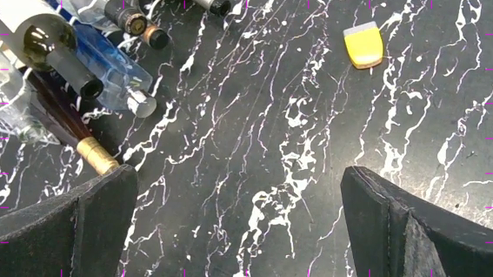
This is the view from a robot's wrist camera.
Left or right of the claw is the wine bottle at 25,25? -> Left.
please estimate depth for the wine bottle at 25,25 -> Approx. 44.5 cm.
